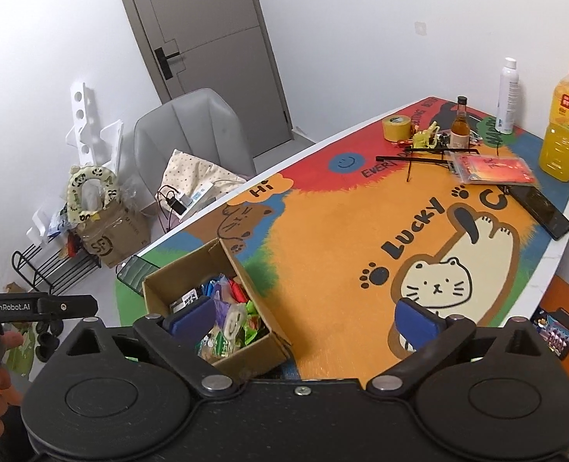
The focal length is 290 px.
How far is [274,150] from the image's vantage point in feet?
7.728

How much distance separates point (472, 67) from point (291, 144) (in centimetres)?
175.3

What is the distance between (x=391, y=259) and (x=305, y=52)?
5.160ft

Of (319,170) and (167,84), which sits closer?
(319,170)

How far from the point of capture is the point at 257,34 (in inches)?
69.22

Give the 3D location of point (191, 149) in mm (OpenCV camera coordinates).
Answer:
(-408, -353, 1179)

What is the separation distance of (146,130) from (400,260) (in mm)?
1091

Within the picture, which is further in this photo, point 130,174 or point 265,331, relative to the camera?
point 130,174

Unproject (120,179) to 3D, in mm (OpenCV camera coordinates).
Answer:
(-1119, -348, 1718)

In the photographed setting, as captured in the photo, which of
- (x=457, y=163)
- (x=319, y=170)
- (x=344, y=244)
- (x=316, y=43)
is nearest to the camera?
(x=344, y=244)

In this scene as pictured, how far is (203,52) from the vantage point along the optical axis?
167.5cm

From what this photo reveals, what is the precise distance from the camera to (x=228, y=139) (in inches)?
45.16

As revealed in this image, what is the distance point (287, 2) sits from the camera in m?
1.351

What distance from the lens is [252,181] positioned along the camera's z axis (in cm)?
75.0

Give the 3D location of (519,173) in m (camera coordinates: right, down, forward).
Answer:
(0.540, -0.135, 0.498)

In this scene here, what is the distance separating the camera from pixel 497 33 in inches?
21.22

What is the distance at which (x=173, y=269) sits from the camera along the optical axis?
1.501 feet

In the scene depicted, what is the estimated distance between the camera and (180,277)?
1.551 feet

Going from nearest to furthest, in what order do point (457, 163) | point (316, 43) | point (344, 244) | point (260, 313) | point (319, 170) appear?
point (260, 313) → point (344, 244) → point (457, 163) → point (319, 170) → point (316, 43)

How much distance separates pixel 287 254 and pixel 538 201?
0.554m

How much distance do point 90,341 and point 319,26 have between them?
1678mm

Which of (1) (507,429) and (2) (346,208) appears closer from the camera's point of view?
(1) (507,429)

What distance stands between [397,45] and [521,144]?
657 millimetres
